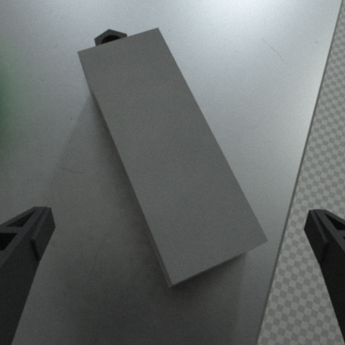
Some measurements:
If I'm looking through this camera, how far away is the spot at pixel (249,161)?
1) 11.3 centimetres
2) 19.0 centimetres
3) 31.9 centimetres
2)
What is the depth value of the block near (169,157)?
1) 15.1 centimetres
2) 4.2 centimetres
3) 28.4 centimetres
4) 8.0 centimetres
1)
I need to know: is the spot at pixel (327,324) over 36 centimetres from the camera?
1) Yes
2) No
1)
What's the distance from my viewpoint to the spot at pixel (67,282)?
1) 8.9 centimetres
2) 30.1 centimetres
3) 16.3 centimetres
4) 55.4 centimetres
3)
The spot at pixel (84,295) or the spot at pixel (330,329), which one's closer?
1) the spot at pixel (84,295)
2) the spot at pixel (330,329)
1)
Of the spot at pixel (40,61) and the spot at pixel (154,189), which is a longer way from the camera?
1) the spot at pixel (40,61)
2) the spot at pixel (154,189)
1)
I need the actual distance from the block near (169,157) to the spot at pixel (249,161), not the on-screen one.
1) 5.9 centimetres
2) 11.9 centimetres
1)
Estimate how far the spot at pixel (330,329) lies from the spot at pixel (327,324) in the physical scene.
1.2 centimetres
